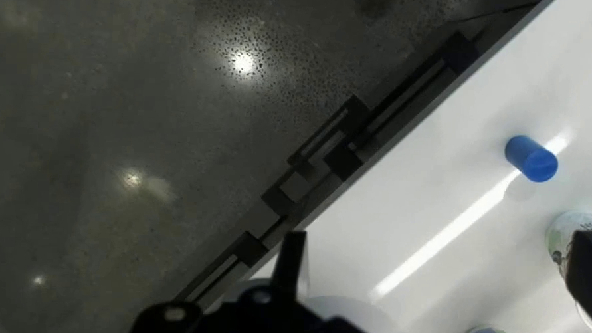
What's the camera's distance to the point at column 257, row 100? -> Around 1.39 meters.
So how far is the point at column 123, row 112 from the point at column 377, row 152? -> Just about 1.12 meters.
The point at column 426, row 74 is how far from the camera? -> Around 0.57 meters.
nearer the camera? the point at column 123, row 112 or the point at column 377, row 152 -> the point at column 377, row 152
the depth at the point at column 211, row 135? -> 1.43 meters or so.
